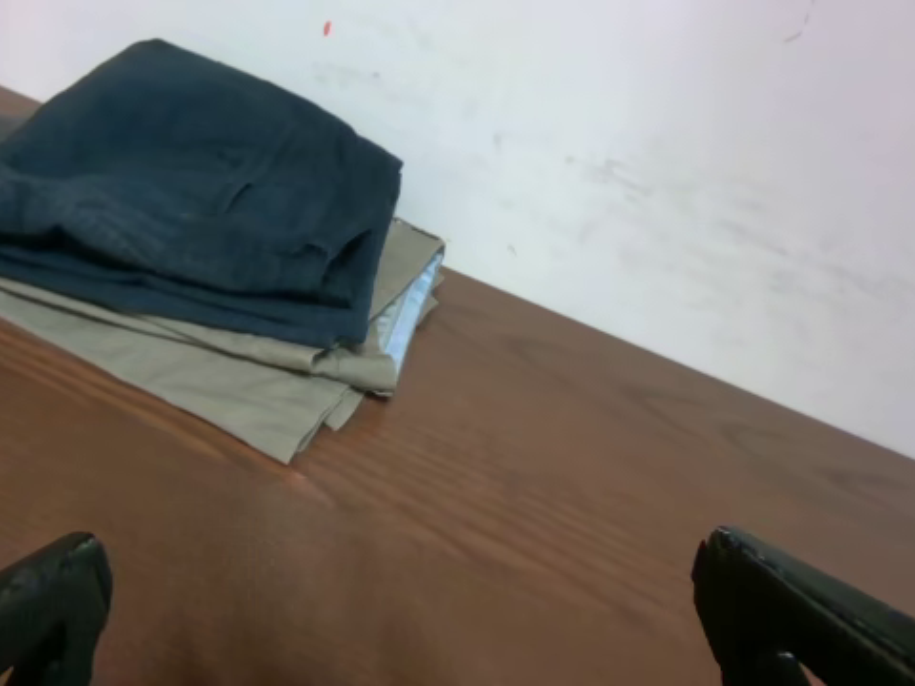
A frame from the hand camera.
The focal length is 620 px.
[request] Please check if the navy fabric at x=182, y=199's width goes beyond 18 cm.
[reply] yep
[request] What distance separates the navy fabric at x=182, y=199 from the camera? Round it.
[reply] around 41 cm
